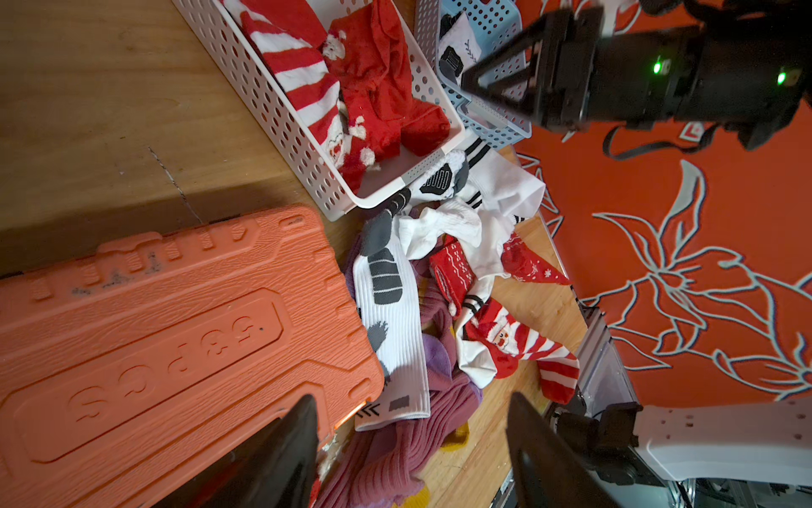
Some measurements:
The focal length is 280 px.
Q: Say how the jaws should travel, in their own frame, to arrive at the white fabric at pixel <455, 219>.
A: The TCP reaches the white fabric at pixel <455, 219> after a tool-frame translation of 5.9 cm to the right, 5.4 cm down and 29.0 cm forward.
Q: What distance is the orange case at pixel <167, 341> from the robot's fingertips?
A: The distance separating the orange case at pixel <167, 341> from the fingertips is 18.8 cm.
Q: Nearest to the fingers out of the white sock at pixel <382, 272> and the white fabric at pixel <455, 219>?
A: Between the white fabric at pixel <455, 219> and the white sock at pixel <382, 272>, the end-of-arm tool is nearest to the white sock.
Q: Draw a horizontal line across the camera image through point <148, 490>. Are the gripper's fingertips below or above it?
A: The gripper's fingertips appear above point <148, 490> in the camera image.
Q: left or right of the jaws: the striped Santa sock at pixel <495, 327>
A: From the hand's current position, the striped Santa sock at pixel <495, 327> is to the right.
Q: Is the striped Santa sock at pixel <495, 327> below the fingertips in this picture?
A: No.
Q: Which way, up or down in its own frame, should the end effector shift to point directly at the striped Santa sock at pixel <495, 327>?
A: For pointing at the striped Santa sock at pixel <495, 327>, the required vertical shift in gripper coordinates is down.
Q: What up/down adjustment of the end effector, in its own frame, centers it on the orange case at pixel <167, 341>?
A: In the gripper's frame, the vertical correction needed to align with the orange case at pixel <167, 341> is 5.1 cm down.
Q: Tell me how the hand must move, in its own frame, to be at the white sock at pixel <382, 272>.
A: In the gripper frame, the offset from the fingertips to the white sock at pixel <382, 272> is 3.1 cm to the left, 7.7 cm down and 20.3 cm forward.
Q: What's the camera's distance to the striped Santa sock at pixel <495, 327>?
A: Relative to the camera, the striped Santa sock at pixel <495, 327> sits at a depth of 41.2 cm.
